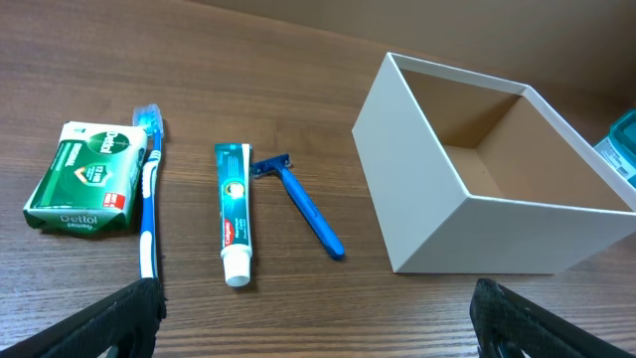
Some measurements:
Estimate the distance between the fingertips and the toothpaste tube located at 233,153.
roughly 216 mm
